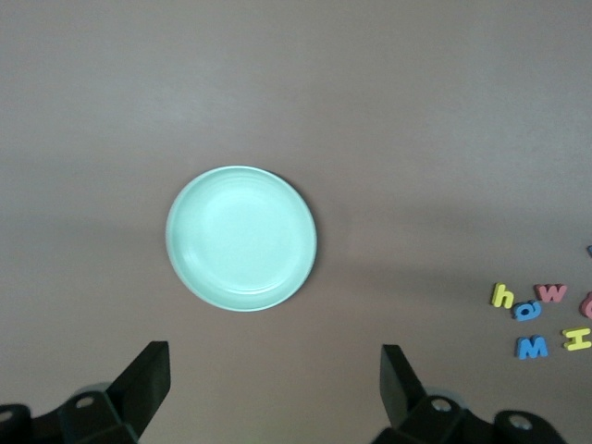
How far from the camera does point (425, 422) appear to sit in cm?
9.7

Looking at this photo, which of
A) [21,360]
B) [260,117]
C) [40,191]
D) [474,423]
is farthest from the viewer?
[21,360]

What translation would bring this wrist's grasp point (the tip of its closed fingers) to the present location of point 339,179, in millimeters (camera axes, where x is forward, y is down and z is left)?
(314, -123, -64)

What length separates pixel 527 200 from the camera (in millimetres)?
470

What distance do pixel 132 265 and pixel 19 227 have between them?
0.174m

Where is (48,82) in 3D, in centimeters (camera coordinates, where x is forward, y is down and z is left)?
(47.3, -19.0, 33.3)

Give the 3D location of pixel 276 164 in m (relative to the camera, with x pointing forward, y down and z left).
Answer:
(0.479, -0.082, 0.030)

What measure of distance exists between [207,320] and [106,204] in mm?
219

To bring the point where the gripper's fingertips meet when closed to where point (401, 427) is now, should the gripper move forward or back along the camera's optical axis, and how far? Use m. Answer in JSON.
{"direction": "back", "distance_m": 0.074}

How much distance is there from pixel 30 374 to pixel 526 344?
2.480 ft

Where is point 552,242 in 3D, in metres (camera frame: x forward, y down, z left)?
(0.479, 0.023, -0.343)

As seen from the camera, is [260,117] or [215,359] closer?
[260,117]

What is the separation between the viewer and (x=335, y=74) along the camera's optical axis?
1.482 ft

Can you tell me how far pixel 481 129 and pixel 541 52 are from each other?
111 mm

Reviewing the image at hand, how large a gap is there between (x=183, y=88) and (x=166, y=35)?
0.219 ft

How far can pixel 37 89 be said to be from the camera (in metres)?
0.475

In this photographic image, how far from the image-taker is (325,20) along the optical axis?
1.442 ft

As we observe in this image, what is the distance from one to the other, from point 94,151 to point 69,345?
304 mm

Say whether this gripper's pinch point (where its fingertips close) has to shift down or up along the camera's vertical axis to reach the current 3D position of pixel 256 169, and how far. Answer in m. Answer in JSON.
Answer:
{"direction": "up", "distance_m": 0.133}

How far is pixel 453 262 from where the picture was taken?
0.492m

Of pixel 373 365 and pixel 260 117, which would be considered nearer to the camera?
pixel 260 117

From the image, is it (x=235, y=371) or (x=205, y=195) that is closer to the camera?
(x=205, y=195)

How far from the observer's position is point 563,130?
1.477ft

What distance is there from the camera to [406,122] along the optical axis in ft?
1.505

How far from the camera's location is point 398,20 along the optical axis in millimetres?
435

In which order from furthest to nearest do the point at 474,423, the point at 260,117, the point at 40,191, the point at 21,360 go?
the point at 21,360, the point at 40,191, the point at 260,117, the point at 474,423

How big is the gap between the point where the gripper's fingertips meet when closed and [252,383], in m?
0.426
